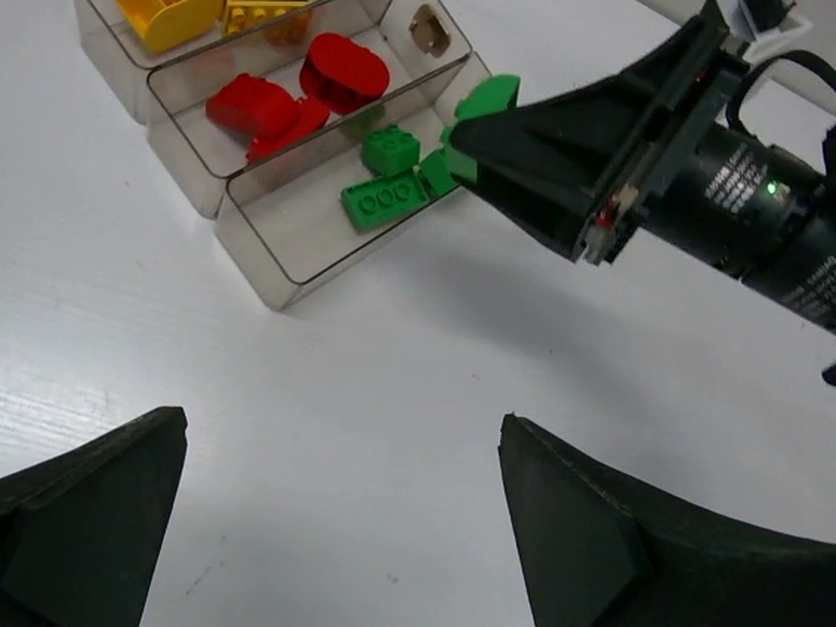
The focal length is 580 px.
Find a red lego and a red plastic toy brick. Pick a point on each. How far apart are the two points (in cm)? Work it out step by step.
Red lego: pixel (314, 114), depth ≈ 40.5 cm
Red plastic toy brick: pixel (255, 107), depth ≈ 37.8 cm
Offset in the image plane ≈ 3.7 cm
Depth offset = 40.5 - 37.8 = 2.7 cm
Straight-line distance = √(offset in the image plane² + depth offset²) = √(3.7² + 2.7²) = 4.6 cm
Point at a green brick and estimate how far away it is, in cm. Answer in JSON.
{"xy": [381, 200], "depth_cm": 43.2}
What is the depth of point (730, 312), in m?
0.567
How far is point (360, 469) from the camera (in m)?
0.402
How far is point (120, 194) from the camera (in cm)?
38.0
